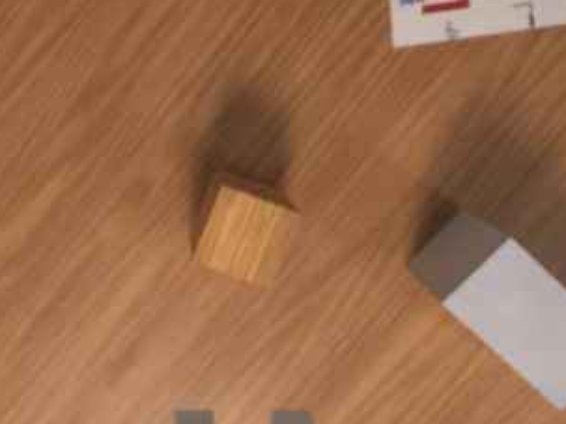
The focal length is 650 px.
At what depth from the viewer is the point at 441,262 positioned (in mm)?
263

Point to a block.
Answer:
(243, 228)

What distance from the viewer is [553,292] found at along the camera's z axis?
252 millimetres

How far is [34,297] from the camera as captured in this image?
0.257m

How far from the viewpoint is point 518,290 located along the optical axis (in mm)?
249

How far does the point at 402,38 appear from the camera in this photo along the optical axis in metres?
0.255
